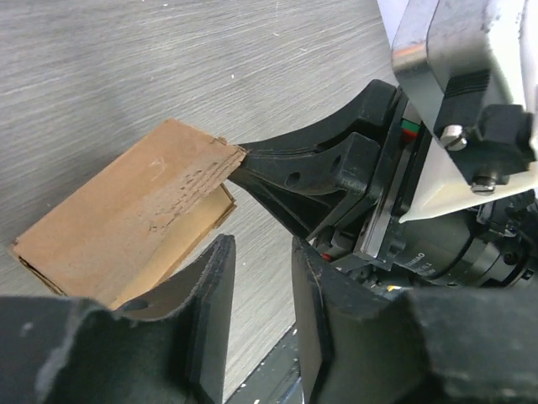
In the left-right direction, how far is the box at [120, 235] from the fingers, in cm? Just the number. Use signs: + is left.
6.8

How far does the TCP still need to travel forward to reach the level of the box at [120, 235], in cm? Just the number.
0.8

